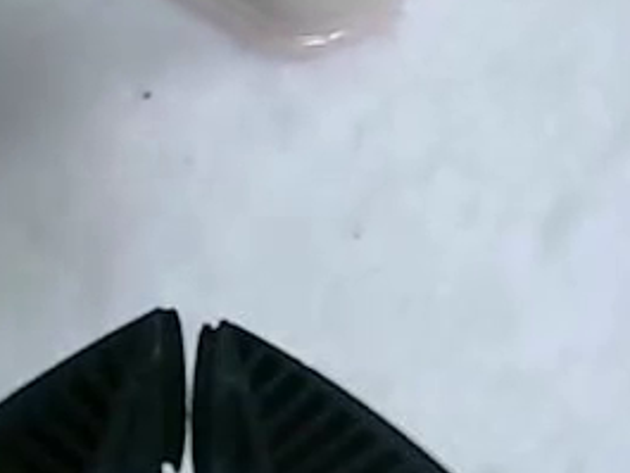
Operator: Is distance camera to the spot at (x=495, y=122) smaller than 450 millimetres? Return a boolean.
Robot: true
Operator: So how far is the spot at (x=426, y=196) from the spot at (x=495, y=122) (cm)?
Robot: 1.8 centimetres
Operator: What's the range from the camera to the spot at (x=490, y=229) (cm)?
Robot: 18.9 centimetres
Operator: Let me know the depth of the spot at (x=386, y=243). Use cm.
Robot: 18.5 centimetres
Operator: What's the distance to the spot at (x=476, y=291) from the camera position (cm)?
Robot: 18.8 centimetres
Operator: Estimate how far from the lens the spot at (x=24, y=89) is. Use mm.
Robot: 175 millimetres
